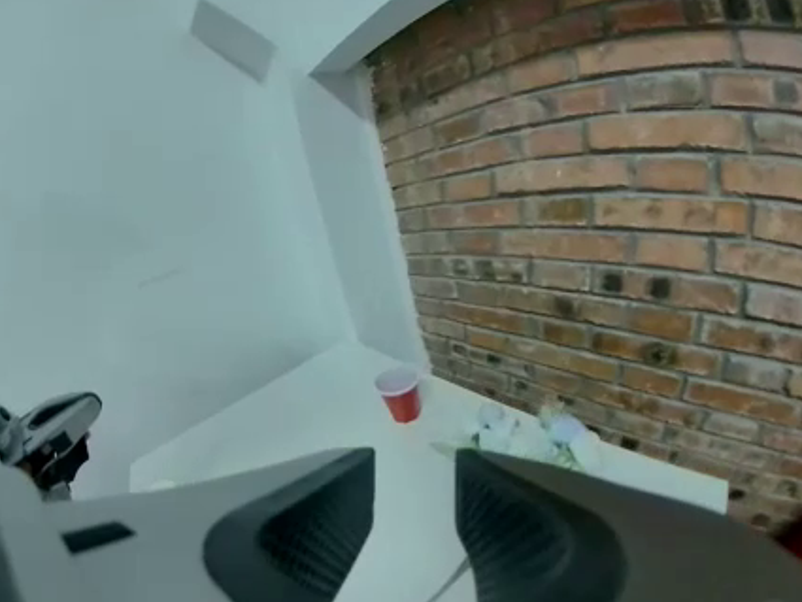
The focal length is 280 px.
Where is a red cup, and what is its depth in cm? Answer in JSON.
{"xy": [397, 387], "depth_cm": 41.3}
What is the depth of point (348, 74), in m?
0.567
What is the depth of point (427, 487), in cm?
32.6
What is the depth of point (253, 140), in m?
0.589
